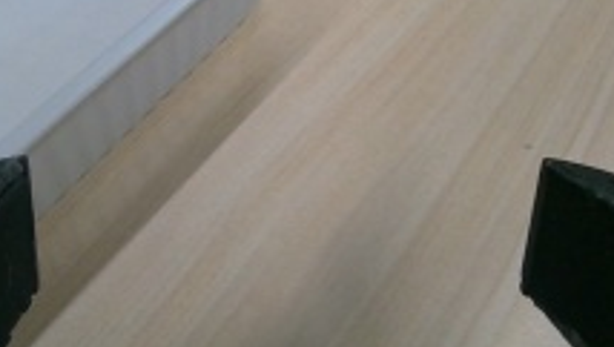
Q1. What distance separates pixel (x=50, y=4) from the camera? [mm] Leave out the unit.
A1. 174

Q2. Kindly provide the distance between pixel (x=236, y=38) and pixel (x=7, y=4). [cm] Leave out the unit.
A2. 6.9

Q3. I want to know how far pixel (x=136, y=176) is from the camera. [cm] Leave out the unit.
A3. 15.7

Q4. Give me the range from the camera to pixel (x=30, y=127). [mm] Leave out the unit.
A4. 120

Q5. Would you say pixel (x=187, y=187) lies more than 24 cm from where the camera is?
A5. no

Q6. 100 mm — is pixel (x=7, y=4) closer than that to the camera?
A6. no

